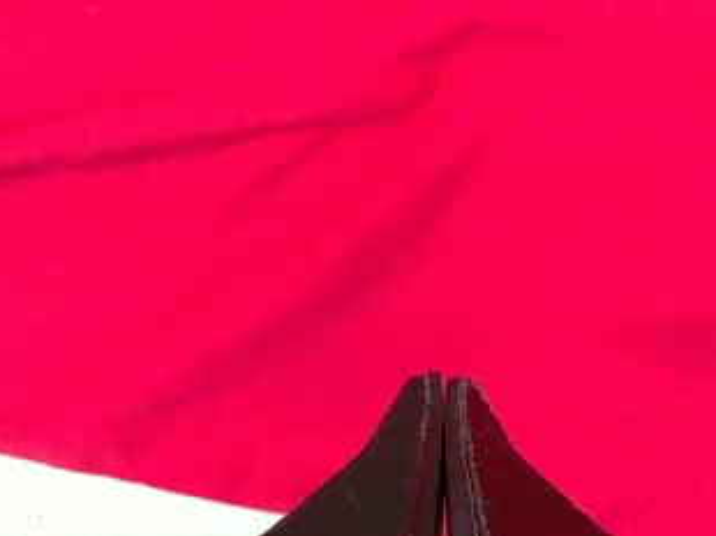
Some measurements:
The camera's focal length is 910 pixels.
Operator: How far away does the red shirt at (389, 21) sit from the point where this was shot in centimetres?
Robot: roughly 22.6 centimeters
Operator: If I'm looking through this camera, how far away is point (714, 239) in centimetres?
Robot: roughly 22.3 centimeters
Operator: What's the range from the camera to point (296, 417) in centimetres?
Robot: roughly 24.7 centimeters
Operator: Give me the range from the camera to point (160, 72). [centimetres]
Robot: roughly 23.6 centimeters
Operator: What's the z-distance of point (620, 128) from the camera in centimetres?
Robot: roughly 22.2 centimeters
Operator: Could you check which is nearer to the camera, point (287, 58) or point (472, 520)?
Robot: point (472, 520)
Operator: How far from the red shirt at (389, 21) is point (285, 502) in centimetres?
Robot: roughly 13.1 centimeters
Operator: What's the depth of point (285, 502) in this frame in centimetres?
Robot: roughly 25.2 centimeters
